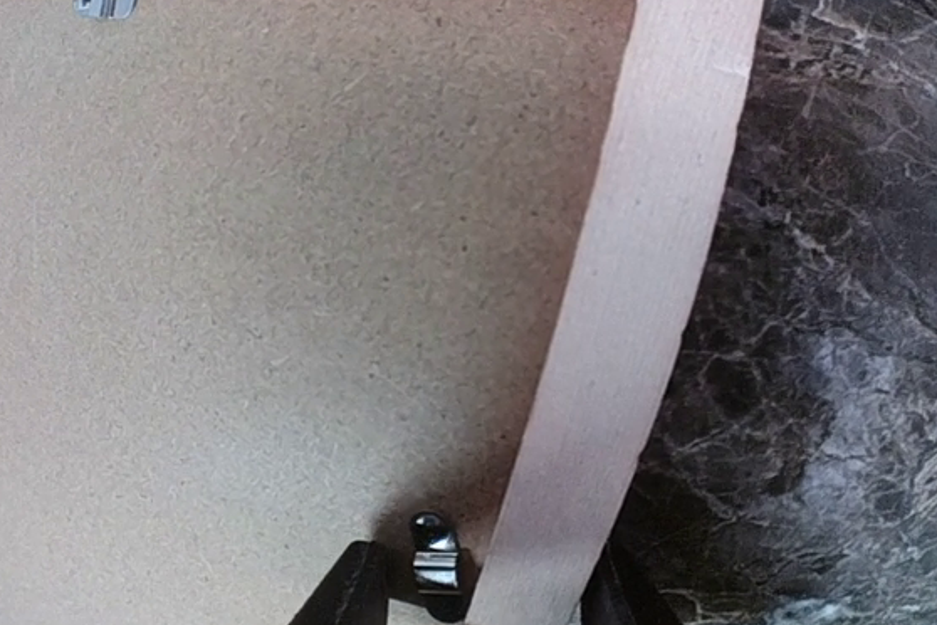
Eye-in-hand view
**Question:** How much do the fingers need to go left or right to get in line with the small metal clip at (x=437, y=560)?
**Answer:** 9 millimeters left

